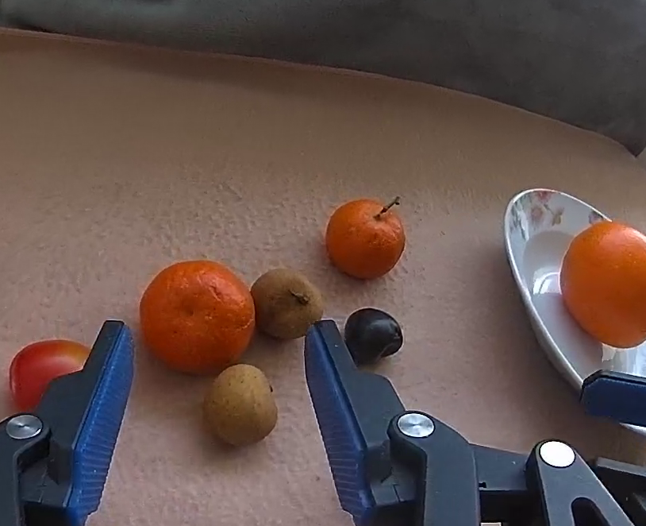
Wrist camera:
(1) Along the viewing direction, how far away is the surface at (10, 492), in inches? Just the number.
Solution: 2.2
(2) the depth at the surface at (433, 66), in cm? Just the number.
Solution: 34.7
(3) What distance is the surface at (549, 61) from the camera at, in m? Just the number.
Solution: 0.384
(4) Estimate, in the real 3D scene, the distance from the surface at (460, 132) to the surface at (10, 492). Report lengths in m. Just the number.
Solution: 0.369
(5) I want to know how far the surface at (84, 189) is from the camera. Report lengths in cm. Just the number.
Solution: 20.0
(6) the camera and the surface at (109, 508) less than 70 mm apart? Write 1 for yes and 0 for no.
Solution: 0
